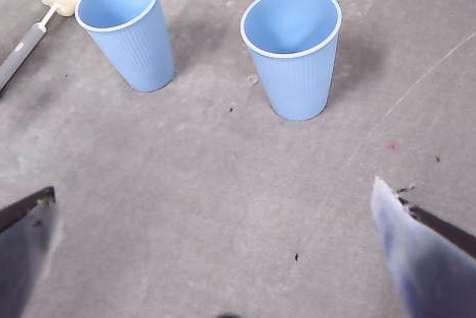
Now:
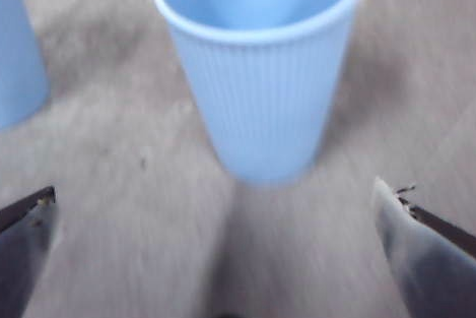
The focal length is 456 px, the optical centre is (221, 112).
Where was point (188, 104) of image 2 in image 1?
[255, 77]
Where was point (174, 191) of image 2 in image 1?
[248, 124]
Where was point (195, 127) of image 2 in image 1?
[259, 90]
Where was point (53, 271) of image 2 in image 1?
[190, 162]
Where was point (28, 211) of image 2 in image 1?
on the gripper
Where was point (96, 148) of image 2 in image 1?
[205, 102]
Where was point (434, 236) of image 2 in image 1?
on the gripper
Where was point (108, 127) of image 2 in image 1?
[210, 90]
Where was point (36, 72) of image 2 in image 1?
[170, 59]
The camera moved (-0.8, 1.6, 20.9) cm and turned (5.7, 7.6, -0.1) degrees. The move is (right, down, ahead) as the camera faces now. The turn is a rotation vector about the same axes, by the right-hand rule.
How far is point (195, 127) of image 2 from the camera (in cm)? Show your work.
Match in image 1: (259, 90)
Lens distortion: small
With the camera's turn undone = (259, 90) rotated by (-5.7, -7.6, 0.1) degrees = (198, 135)
Disparity in y = 135 - 127 = 8 px, too small to triangulate
Estimated depth ≈ 27.0 cm
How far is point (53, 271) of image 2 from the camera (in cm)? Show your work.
Match in image 1: (190, 162)
Lens distortion: small
With the camera's turn undone = (190, 162) rotated by (-5.7, -7.6, 0.1) degrees = (127, 210)
Disparity in x = 127 - 53 = 74 px
Pixels from centre = 127 - 221 = -94 px
Depth = (focal length × move right - pixels from centre × move ahead) / disparity = (456 × (-0.8) - (-94) × 20.9) / 74 = (-364.8 - (-1964.6)) / 74 = 1599.8 / 74 = 21.6 cm
